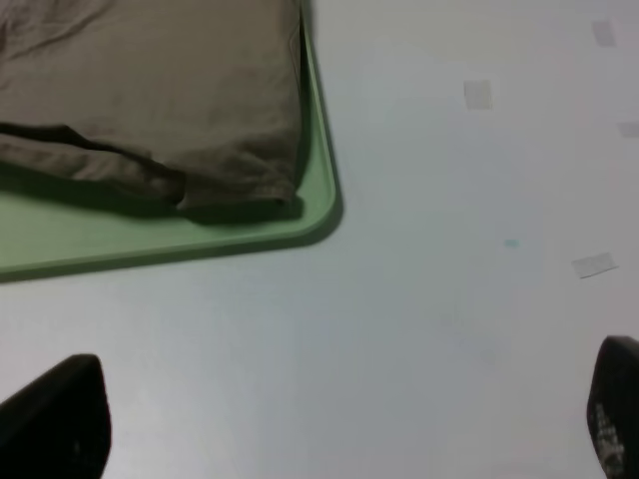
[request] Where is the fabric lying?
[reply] The brownish fabric is lying in the green tray.
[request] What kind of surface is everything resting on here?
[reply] It is a plain, smooth white surface, like a tabletop, with a few small pieces of tape on it.
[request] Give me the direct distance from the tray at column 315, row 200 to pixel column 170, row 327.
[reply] 4.8 inches.
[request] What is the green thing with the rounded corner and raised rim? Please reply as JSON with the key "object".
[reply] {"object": "tray"}
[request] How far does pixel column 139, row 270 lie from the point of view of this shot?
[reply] 14.8 inches.
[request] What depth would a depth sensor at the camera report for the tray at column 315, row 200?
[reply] 15.6 inches.
